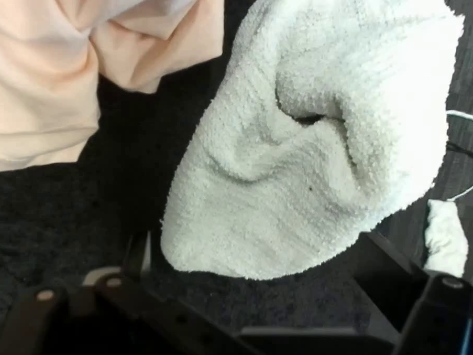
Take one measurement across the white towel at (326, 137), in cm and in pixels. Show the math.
True span ≈ 13.5 cm
Opposite edges: (201, 119), (443, 154)
Span in pixels = √((443 − 201)² + (154 − 119)²) = 245 px
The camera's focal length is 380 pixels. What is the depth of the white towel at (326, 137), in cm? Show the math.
Depth = focal length × true span ÷ span in pixels = 380 × 13.5 ÷ 245 = 20.9 cm
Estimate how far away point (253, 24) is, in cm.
23.3
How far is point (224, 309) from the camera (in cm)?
27.7
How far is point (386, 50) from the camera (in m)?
0.209
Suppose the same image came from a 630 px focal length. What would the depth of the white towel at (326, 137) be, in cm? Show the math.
Depth = focal length × true span ÷ span in pixels = 630 × 13.5 ÷ 245 = 34.7 cm
